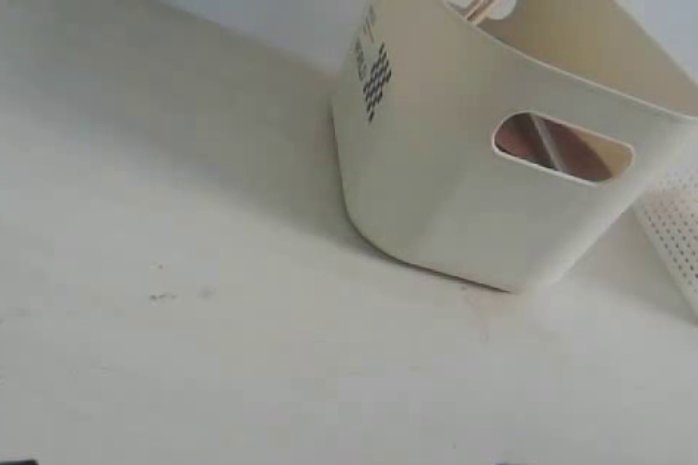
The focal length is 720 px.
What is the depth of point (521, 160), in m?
0.392
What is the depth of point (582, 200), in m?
0.412
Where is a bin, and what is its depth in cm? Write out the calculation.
Pixel: (444, 207)
Edge pixels: (337, 146), (689, 146)
Size in the image = 689 - 337 = 352 px
Actual size: about 21.2 cm
Distance = focal length * actual size / size in the image = 720 * 21.2 / 352 = 43.4 cm
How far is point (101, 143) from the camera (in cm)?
44.0
